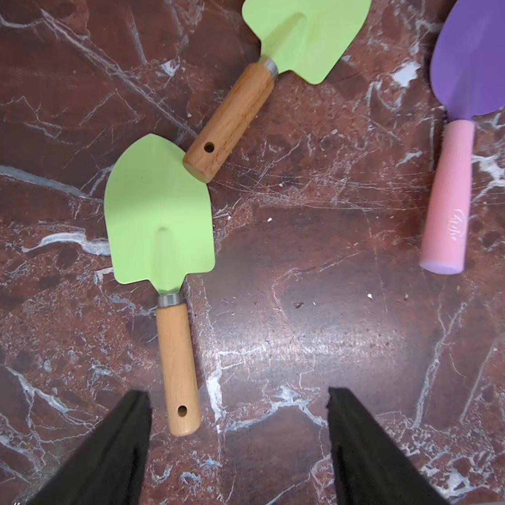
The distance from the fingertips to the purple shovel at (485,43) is 283 millimeters.
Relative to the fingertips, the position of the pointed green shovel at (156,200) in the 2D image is higher.
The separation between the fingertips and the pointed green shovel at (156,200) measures 154 millimeters.
